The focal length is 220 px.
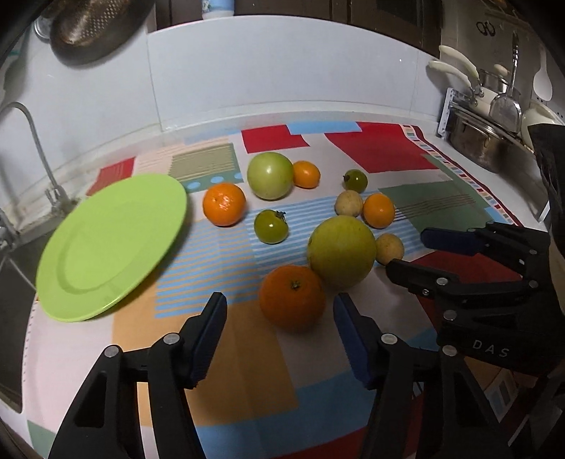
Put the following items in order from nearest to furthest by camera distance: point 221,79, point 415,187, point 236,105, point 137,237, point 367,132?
point 137,237
point 415,187
point 221,79
point 236,105
point 367,132

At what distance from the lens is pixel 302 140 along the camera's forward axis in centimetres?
37.1

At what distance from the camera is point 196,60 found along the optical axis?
0.912ft

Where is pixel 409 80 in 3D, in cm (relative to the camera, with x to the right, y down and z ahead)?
(32.1, -38.3, 39.2)

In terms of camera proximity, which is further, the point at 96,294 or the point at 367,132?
the point at 367,132

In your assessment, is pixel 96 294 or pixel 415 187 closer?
pixel 96 294

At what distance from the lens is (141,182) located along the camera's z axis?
0.825ft

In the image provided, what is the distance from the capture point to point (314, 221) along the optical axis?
21.3 centimetres

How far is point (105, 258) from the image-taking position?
17.0cm

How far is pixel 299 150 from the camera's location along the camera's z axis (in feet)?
1.114

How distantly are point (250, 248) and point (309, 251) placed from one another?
0.062m

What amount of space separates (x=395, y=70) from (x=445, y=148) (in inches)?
9.36

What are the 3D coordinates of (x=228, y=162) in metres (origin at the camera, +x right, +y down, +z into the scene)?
(-0.079, -0.099, 0.308)

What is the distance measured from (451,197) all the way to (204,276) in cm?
34.3

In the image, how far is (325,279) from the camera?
139 millimetres

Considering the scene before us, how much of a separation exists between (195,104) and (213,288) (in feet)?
1.143

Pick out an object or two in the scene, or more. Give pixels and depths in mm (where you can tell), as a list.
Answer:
- steel pot (475,137)
- white tiled wall (282,76): 345 mm
- metal colander (92,26)

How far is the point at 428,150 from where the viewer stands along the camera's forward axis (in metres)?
0.387
